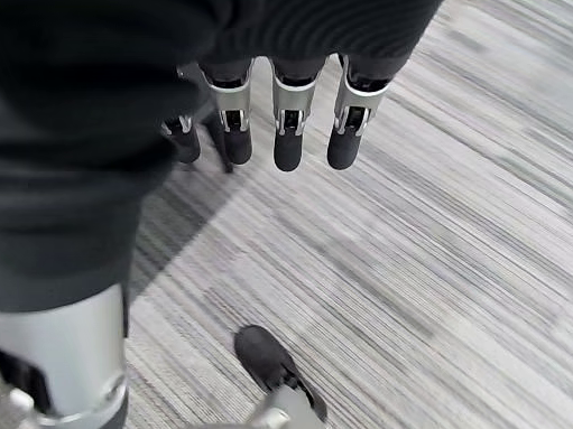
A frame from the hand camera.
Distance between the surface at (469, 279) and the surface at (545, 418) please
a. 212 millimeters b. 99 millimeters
a.

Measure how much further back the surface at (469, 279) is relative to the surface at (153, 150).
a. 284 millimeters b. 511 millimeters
b.

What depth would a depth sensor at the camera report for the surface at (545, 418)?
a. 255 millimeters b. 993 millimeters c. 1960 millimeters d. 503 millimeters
d.

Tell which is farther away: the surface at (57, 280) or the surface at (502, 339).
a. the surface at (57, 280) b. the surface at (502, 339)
b.

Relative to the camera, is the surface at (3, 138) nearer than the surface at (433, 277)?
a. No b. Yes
b.

